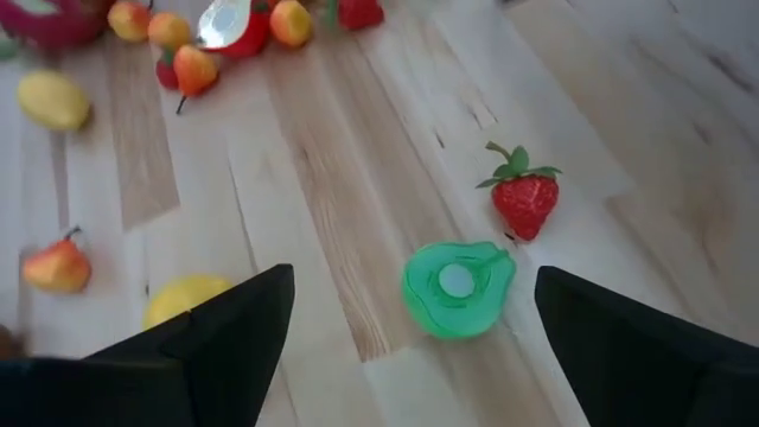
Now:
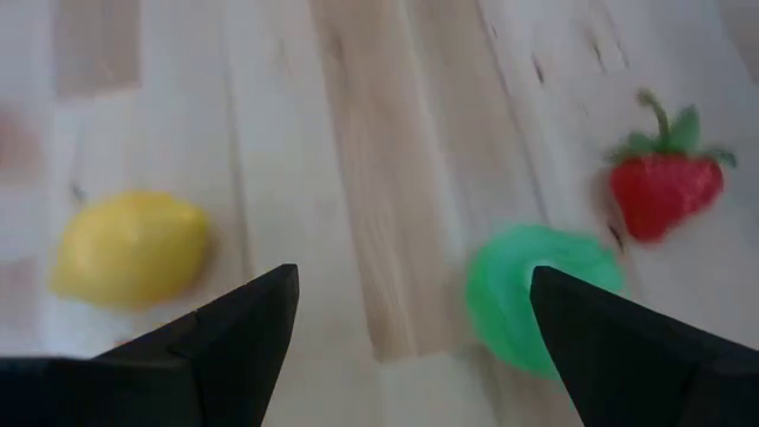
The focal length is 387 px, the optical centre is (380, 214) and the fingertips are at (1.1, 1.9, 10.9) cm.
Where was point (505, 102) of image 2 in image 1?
[420, 164]
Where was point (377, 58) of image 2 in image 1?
[331, 155]
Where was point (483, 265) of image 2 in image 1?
[408, 274]
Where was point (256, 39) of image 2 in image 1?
[250, 159]
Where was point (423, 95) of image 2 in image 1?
[365, 172]
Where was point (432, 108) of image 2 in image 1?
[372, 179]
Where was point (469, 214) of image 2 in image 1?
[408, 245]
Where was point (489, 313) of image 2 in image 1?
[419, 307]
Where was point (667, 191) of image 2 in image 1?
[520, 202]
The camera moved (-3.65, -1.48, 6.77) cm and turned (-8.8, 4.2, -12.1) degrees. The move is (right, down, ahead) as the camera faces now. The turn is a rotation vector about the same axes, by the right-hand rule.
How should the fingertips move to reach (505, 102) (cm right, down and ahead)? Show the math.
Same point in image 1: (420, 164)
Lens distortion: small
Corrected for the turn = (420, 164) rotated by (8.8, -4.2, 12.1) degrees = (409, 110)
Parallax in x = 409 - 505 = -96 px
Pixels from centre = 409 - 380 = 29 px
Depth = (focal length * move right - pixels from centre * move ahead) / parallax = (387 * (-3.65) - 29 * 6.77) / (-96) = (-1412.55 - 196.33) / (-96) = -1608.88 / (-96) = 16.8 cm
Right of the camera = (x - centre x) * depth / focal length = (505 - 380) * 16.8 / 387 = 5.4 cm
Down from the camera = (y - centre y) * depth / focal length = (102 - 214) * 16.8 / 387 = -4.9 cm
Offset = (right, down, depth) - fingertips = (5.4, -4.9, 16.8) - (1.1, 1.9, 10.9) = (4.3, -6.8, 5.9) cm
Between the fingers? no
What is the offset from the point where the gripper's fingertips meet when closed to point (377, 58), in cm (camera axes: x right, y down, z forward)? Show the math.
Same point in image 1: (331, 155)
Lens distortion: small
Corrected for the turn = (331, 155) rotated by (8.8, -4.2, 12.1) degrees = (320, 79)
Parallax in x = 320 - 377 = -57 px
Pixels from centre = 320 - 380 = -60 px
Depth = (focal length * move right - pixels from centre * move ahead) / parallax = (387 * (-3.65) - (-60) * 6.77) / (-57) = (-1412.55 - (-406.2)) / (-57) = -1006.35 / (-57) = 17.7 cm
Right of the camera = (x - centre x) * depth / focal length = (377 - 380) * 17.7 / 387 = -0.1 cm
Down from the camera = (y - centre y) * depth / focal length = (58 - 214) * 17.7 / 387 = -7.1 cm
Offset = (right, down, depth) - fingertips = (-0.1, -7.1, 17.7) - (1.1, 1.9, 10.9) = (-1.2, -9.0, 6.8) cm
Between the fingers? no
